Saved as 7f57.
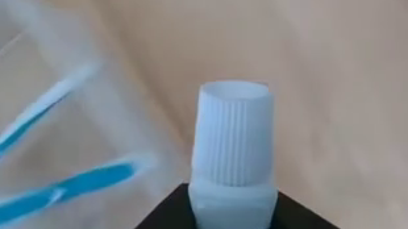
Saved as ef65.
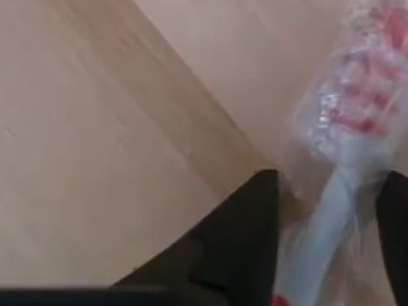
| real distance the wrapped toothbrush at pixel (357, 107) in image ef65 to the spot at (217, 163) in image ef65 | 31 millimetres |
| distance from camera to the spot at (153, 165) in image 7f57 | 222 millimetres |
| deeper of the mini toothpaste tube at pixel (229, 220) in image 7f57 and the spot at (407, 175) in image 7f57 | The spot at (407, 175) in image 7f57 |
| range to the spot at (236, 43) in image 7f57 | 212 millimetres |
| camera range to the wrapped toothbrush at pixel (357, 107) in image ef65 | 96 millimetres |
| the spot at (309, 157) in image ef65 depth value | 99 millimetres |
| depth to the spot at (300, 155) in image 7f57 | 222 millimetres |
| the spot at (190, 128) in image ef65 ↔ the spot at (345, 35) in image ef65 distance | 37 millimetres |
